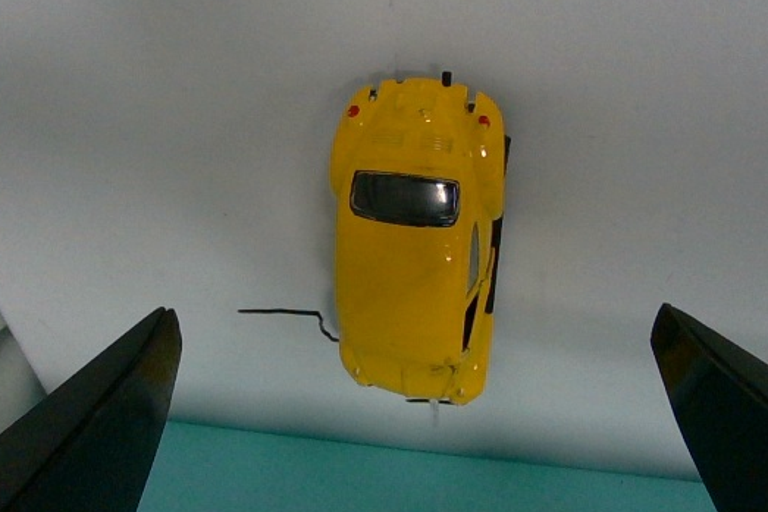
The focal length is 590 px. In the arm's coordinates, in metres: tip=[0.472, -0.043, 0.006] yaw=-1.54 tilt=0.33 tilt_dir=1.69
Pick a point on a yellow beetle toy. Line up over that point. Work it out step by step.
Yellow beetle toy: at (416, 238)
Where the gripper would land: (449, 192)
Offset right in the image: about -0.005 m
Offset up in the image: about -0.011 m
Image right, in the arm's axes = (cos(yaw), sin(yaw)) = (cos(-1.54), sin(-1.54)) = (0.031, -1.000)
Image up, in the arm's axes = (-sin(yaw), cos(yaw)) = (1.000, 0.031)
Move = offset right * image right + offset up * image up = -0.005 * (0.031, -1.000) + (-0.011) * (1.000, 0.031) = (-0.011, 0.005) m
New position = tip + move = (0.472, -0.043) + (-0.011, 0.005) = (0.461, -0.038) m
Length of the move = sqrt((-0.011)^2 + 0.005^2) = 0.012 m
Lined up before moving (within 0.02 m)? 0.012 < 0.02, so yes
